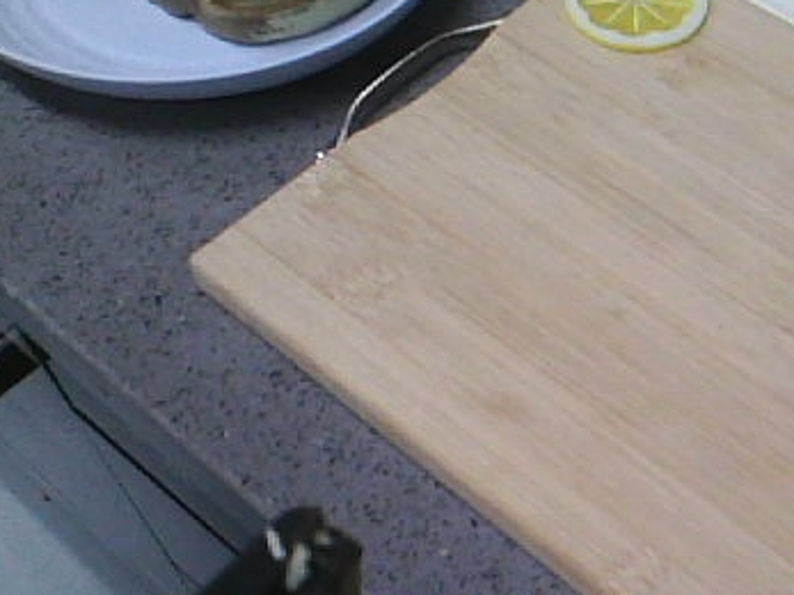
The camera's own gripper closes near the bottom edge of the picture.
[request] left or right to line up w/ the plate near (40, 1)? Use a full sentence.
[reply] The lateral correction needed for the plate near (40, 1) is to the left.
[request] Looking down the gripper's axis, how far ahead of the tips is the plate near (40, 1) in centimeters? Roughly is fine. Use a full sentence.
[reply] Projected onto the approach axis, the distance from the fingertips to the plate near (40, 1) comes to 38cm.
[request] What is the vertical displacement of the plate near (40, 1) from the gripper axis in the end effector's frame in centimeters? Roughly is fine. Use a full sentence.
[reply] Measured in the wrist cam image, the plate near (40, 1)'s vertical distance from the end effector's aim line is 1cm up.
